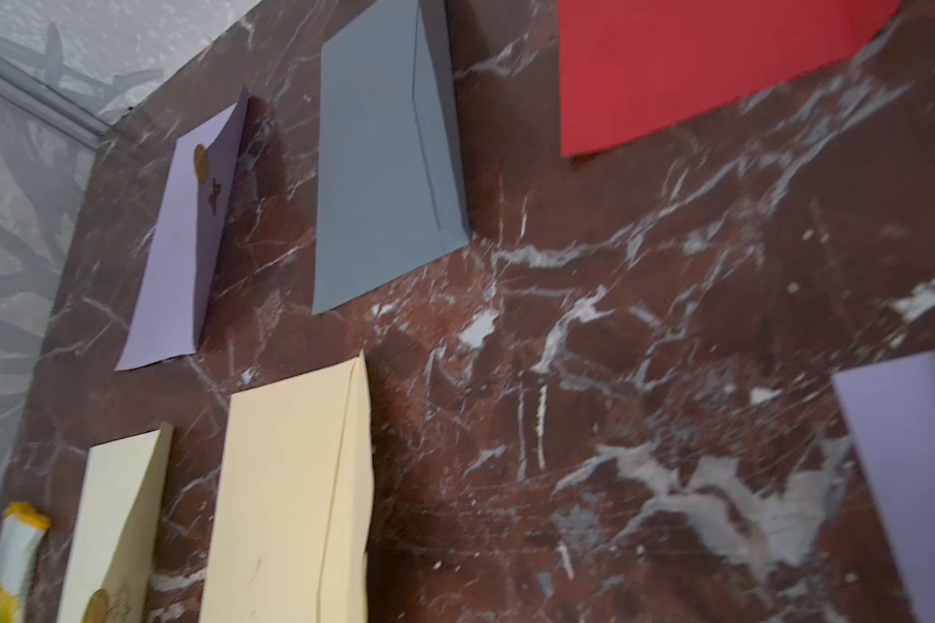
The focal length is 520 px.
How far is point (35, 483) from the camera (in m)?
0.47
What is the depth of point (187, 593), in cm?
31.1
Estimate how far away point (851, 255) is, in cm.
17.2
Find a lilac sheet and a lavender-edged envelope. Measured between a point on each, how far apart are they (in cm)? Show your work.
Lilac sheet: pixel (891, 395), depth ≈ 15.5 cm
Lavender-edged envelope: pixel (202, 168), depth ≈ 36.9 cm
Difference across the image ≈ 33.9 cm
Depth difference = 36.9 − 15.5 = 21.4 cm
Distance = √(difference across the image² + depth difference²) = √(33.9² + 21.4²) = 40.1 cm
